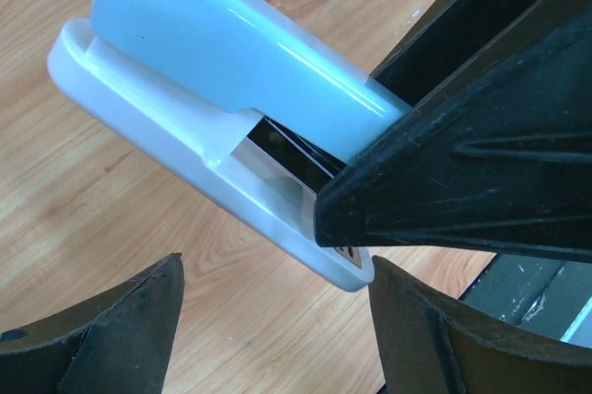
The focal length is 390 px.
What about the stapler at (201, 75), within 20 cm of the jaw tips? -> Yes
